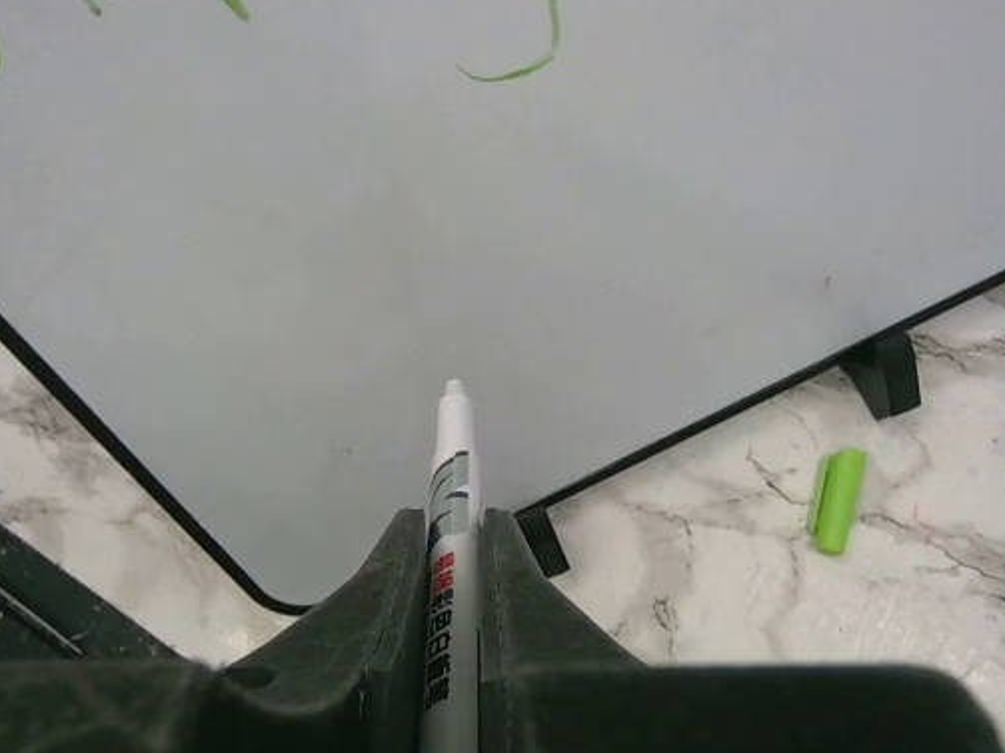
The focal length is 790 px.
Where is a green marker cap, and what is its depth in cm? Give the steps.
Pixel: (840, 474)
Opposite edges: (823, 552), (846, 449)
Apparent size = sqrt((846 - 823)^2 + (552 - 449)^2) = 106 px
Physical size ≈ 4.2 cm
Distance = focal length * physical size / apparent size = 790 * 4.2 / 106 = 31.3 cm
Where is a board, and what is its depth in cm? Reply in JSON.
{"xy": [240, 192], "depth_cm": 22.3}
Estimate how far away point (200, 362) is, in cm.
25.1
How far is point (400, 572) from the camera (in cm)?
11.0
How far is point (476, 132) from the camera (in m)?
0.229
